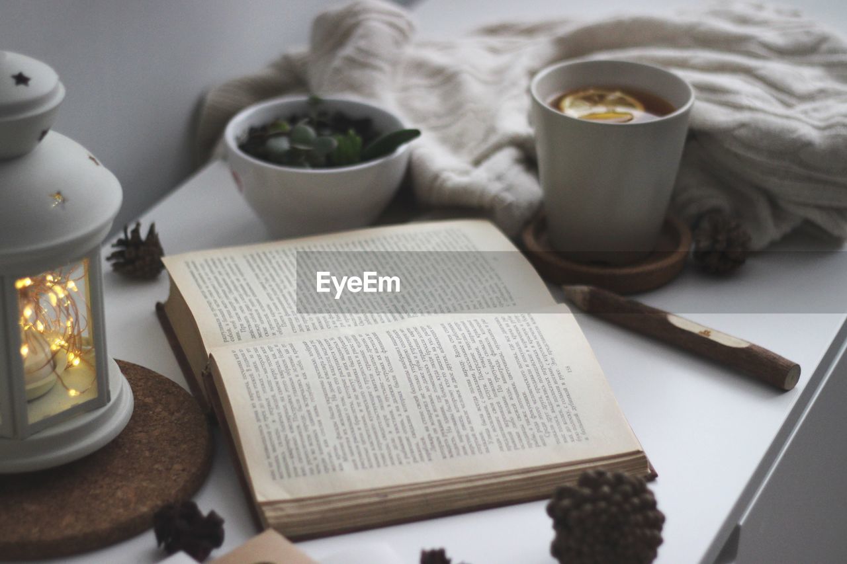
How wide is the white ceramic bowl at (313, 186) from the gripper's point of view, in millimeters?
98
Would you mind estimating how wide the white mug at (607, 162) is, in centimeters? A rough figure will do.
8
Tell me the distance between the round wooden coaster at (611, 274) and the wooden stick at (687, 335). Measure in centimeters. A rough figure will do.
6
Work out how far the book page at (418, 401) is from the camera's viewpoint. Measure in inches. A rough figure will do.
23
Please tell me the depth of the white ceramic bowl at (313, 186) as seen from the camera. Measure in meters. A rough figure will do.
0.70
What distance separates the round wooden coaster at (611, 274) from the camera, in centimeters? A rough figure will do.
70
